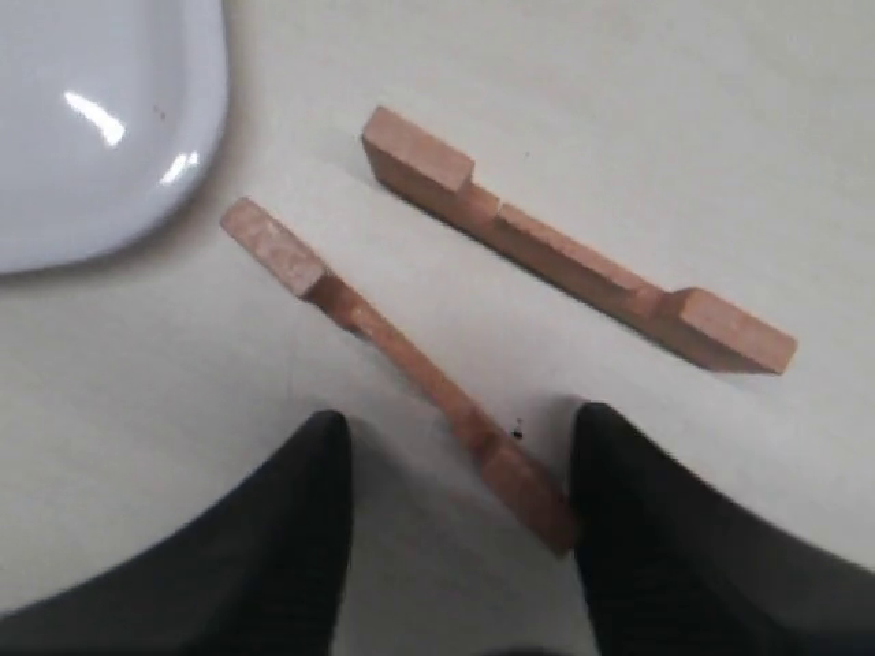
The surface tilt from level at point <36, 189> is 22°.
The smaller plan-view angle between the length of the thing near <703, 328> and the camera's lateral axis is 30°.
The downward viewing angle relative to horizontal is 88°.
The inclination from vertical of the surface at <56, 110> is 90°.
